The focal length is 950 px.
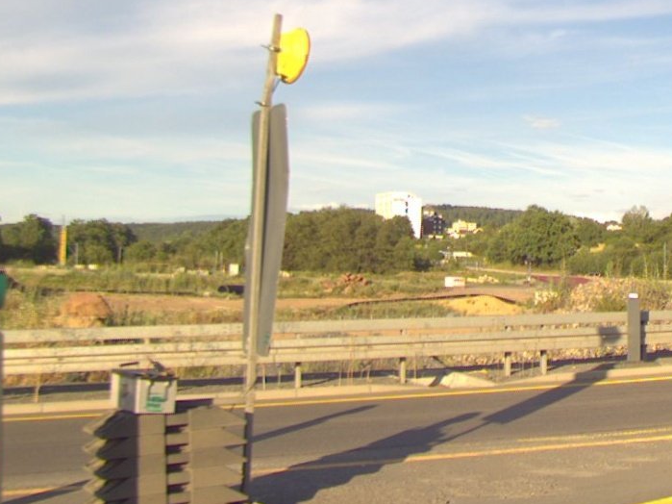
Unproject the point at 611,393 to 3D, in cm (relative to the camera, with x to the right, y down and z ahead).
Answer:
(356, 176, 1190)

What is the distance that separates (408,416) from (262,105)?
17.0 ft

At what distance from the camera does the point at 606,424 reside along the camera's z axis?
9336 mm

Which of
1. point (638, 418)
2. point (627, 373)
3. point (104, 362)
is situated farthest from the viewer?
point (627, 373)

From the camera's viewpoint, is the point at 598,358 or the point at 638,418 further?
the point at 598,358

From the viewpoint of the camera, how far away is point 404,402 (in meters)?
11.5

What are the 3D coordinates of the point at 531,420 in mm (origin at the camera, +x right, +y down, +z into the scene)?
(2076, 1722, 9934)

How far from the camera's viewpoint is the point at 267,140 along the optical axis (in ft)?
19.8

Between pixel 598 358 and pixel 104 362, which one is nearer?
pixel 104 362

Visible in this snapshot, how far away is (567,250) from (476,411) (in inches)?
500

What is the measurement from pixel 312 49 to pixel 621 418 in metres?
5.67

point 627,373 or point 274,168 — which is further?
point 627,373

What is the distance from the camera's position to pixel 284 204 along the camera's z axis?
6.05 m

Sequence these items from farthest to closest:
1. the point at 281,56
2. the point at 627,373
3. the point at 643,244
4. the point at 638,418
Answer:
1. the point at 643,244
2. the point at 627,373
3. the point at 638,418
4. the point at 281,56

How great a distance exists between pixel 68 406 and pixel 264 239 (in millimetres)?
6902

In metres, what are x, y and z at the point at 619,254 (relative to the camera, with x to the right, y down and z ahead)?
(6.77, 0.04, 22.02)

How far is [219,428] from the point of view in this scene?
990 centimetres

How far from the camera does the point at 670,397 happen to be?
11.3 meters

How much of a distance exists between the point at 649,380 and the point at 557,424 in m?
4.31

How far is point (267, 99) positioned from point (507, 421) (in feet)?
16.3

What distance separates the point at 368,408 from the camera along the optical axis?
11.2 metres

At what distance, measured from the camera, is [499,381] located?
13.7 m

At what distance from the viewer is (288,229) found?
234 inches
